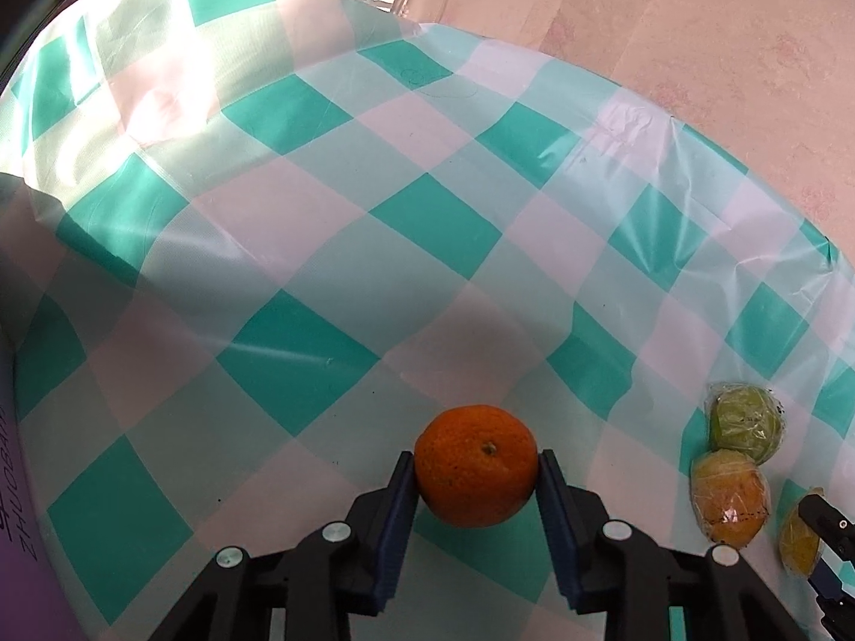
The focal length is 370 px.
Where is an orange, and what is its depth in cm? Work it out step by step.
Position in the image: (475, 457)
Opposite edges: (414, 466), (537, 466)
Apparent span = 537 - 414 = 123 px
True span ≈ 3.7 cm
Distance = focal length * true span / apparent span = 370 * 3.7 / 123 = 11.1 cm
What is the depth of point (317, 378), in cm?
14.8
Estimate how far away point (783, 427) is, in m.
0.185
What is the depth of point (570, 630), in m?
0.114
